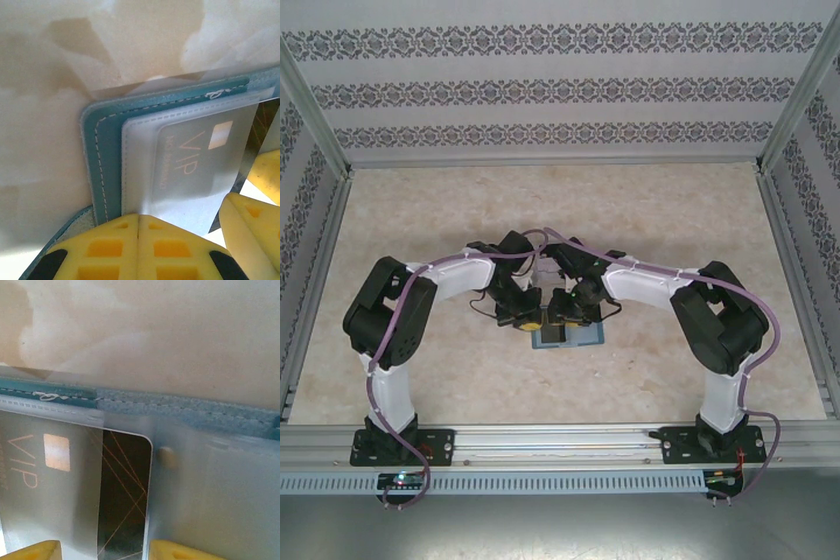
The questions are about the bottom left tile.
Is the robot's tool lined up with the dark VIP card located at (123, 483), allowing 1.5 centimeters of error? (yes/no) No.
